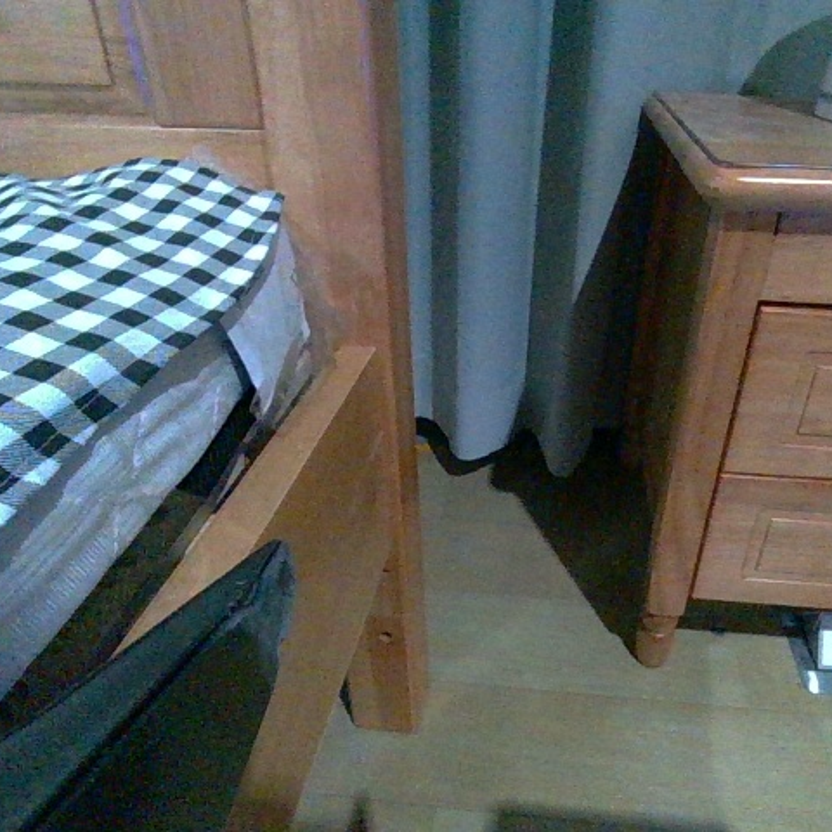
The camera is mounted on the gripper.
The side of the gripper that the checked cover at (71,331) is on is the left.
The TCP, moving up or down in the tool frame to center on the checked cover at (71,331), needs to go 0.8 in down.
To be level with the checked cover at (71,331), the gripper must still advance 5.6 in.
